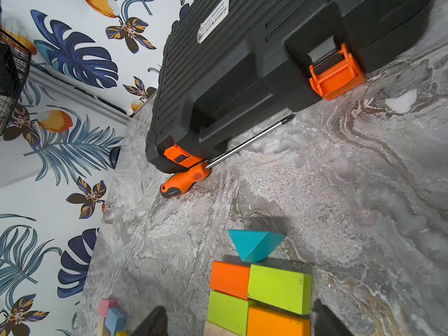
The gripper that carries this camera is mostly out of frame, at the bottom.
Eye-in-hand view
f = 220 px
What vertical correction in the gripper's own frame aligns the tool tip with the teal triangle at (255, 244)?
Go 4.7 centimeters down.
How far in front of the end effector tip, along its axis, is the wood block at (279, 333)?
I'd say 5.7 centimeters.
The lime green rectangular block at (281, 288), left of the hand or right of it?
Right.
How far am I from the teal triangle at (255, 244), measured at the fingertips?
About 11.6 centimeters from the teal triangle at (255, 244).
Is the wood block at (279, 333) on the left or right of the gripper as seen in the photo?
Right, no doubt.
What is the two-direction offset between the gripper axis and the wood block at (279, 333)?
Move the gripper 3.1 centimeters right and 9.7 centimeters down.
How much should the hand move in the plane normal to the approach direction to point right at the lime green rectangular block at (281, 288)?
Go 3.4 centimeters right and 7.1 centimeters down.
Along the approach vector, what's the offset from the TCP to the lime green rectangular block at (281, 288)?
7.8 centimeters.
